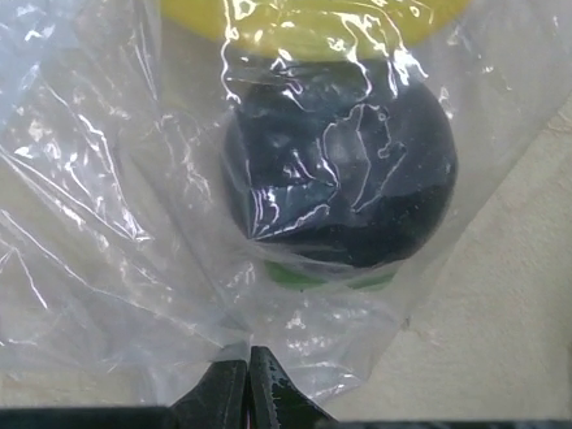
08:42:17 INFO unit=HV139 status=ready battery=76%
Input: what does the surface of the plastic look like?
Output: it's wrinkled and shiny, with bright streaks of glare.
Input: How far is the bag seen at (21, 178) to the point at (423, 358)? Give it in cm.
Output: 15.5 cm.
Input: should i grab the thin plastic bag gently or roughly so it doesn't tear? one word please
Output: gently
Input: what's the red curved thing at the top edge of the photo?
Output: the curved thing at the top is yellow, not red.
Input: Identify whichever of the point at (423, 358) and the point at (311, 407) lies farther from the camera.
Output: The point at (423, 358).
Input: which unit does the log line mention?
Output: the log line mentions unit HV139.
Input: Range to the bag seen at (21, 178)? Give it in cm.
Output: 17.8 cm.
